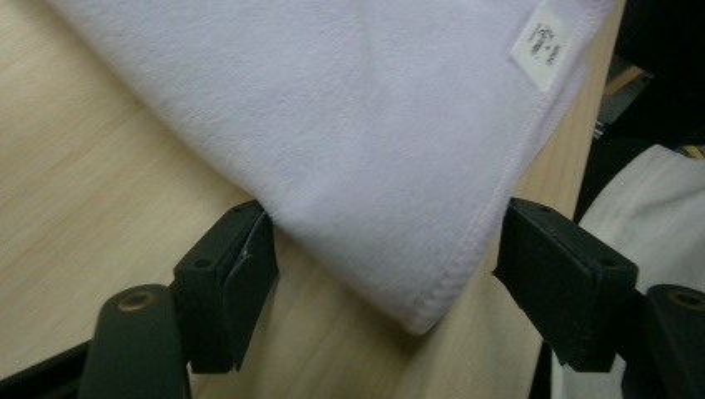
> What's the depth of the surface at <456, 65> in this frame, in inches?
about 4.7 in
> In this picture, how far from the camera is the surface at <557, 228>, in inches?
about 3.2 in
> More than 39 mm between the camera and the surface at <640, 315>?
yes
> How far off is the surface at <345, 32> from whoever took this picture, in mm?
about 113 mm
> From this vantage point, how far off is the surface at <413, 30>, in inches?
about 4.9 in
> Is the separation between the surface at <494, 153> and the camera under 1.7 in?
no
